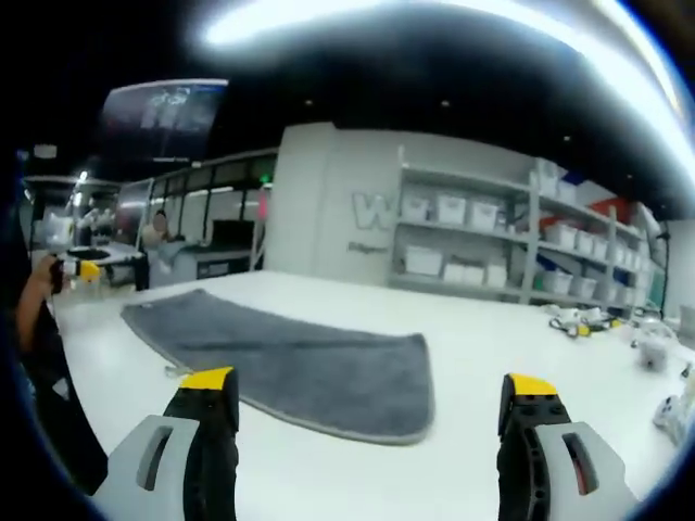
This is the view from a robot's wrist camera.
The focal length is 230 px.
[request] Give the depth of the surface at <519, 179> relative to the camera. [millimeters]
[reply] The depth is 2715 millimeters.
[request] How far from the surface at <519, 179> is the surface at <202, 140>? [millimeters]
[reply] I get 3798 millimeters.
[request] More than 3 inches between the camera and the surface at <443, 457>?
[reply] Yep.
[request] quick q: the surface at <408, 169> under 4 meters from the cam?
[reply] Yep.
